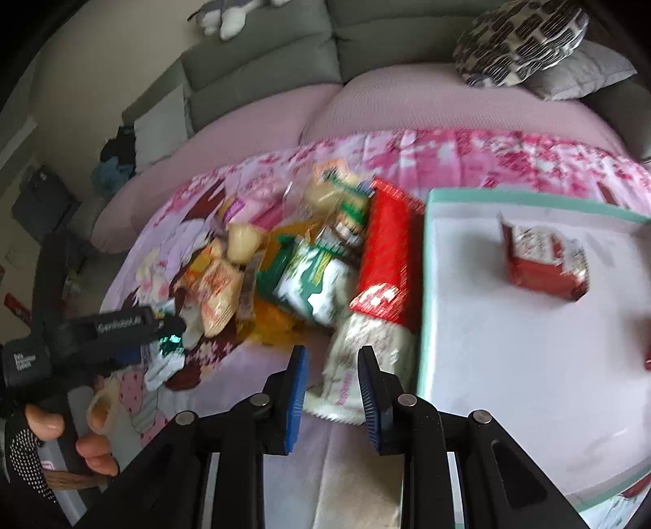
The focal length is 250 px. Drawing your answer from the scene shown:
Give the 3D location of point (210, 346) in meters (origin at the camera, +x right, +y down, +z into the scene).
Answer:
(-0.113, 0.056, 0.212)

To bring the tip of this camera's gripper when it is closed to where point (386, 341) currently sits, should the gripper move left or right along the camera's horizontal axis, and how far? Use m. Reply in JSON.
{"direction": "right", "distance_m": 0.031}

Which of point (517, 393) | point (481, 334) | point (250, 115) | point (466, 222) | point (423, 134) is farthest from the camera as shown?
point (250, 115)

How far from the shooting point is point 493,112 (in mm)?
267

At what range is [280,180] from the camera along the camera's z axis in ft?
0.897

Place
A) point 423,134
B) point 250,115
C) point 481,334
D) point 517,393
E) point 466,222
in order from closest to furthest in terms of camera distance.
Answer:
point 517,393 < point 481,334 < point 466,222 < point 423,134 < point 250,115

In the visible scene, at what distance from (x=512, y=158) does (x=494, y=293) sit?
19.7cm

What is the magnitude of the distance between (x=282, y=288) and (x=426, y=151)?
24.7cm

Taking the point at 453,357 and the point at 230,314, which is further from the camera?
the point at 230,314

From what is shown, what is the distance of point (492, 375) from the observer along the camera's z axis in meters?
0.125

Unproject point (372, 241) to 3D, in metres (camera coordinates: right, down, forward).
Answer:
(0.027, -0.029, 0.157)

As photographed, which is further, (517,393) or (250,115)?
(250,115)

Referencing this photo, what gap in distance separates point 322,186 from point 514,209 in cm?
17.3

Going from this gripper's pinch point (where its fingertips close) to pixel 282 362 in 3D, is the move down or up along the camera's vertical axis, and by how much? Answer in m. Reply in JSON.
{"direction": "down", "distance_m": 0.021}

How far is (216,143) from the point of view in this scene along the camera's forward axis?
1.963ft

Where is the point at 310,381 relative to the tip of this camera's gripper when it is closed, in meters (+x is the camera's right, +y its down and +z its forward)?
(-0.015, 0.029, 0.036)

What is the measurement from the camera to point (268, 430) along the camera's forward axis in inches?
2.81

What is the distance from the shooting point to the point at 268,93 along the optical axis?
0.750 meters

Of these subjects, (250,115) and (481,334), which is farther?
(250,115)

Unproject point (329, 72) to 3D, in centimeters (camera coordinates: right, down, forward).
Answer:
(-0.1, -78.9, 67.1)

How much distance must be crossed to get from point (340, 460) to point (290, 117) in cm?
68.1

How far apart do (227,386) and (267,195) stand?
20.5 centimetres

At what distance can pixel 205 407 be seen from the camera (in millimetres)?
179

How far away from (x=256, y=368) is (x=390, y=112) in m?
0.429

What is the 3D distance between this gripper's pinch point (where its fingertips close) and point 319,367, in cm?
4.6

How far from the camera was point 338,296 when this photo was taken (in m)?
0.156

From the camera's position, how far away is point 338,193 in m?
0.204
